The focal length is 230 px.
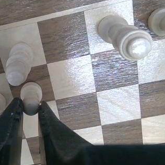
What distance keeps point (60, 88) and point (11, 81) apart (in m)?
0.056

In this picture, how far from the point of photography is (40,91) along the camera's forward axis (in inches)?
6.32

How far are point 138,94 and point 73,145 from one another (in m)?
0.111

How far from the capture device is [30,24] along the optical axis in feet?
0.470

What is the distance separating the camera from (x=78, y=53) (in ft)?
0.515

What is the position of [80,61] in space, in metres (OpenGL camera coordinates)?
(-0.002, 0.015, -0.160)

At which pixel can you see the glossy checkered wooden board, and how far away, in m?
(25, 0), 0.137 m

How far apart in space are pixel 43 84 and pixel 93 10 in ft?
0.199

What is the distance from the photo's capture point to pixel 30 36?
147mm

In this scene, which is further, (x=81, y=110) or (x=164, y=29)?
(x=81, y=110)

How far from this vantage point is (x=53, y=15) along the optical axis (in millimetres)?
144

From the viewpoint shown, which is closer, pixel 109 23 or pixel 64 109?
pixel 109 23

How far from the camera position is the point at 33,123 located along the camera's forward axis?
17.5cm

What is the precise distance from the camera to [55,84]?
16.4 centimetres

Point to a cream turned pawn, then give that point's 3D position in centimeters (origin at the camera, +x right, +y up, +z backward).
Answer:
(31,91), at (-3.6, -0.6, -15.4)

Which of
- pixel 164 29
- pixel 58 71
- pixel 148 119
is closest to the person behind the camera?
pixel 164 29

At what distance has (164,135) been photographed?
0.648 feet

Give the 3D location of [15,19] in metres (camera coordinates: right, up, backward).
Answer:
(-0.043, 0.041, -0.140)

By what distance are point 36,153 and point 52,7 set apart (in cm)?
11.9
